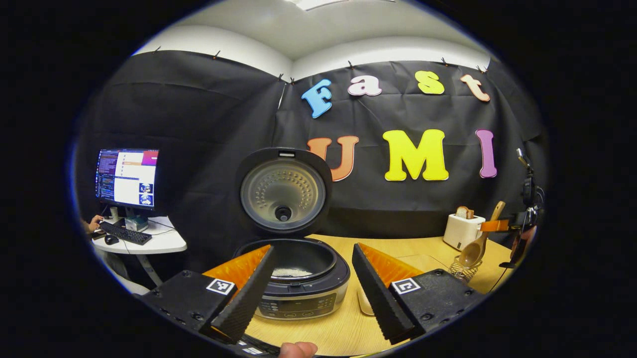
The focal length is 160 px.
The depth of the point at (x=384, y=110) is 28.4 in.
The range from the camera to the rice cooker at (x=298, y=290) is 6.2 in.
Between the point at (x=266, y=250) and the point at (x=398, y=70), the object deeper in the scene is the point at (x=398, y=70).
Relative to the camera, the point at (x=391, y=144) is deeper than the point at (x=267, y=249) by 22.3 in.
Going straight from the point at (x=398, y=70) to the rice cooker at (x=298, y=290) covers 47.1 in.
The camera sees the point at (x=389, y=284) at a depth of 2.7 in.
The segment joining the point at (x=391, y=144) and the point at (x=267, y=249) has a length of 29.7 in.
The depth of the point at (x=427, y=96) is 22.9 in.
